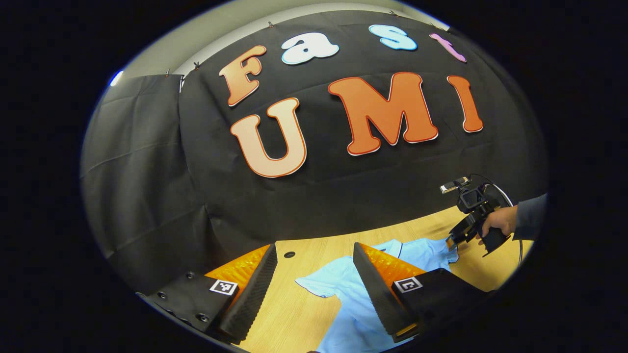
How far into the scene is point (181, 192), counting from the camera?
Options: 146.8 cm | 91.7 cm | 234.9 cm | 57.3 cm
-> 57.3 cm
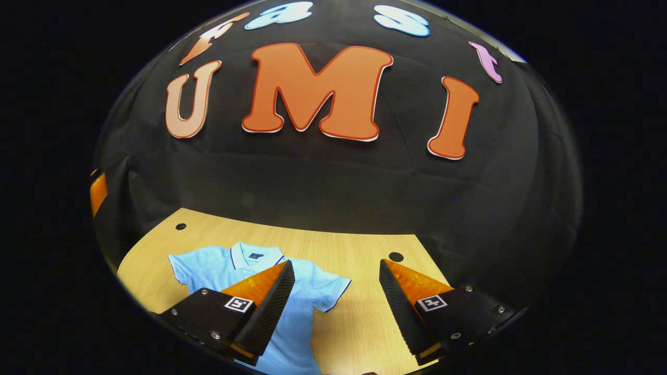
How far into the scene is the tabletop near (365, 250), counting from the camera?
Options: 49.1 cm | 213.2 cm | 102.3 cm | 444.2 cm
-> 49.1 cm
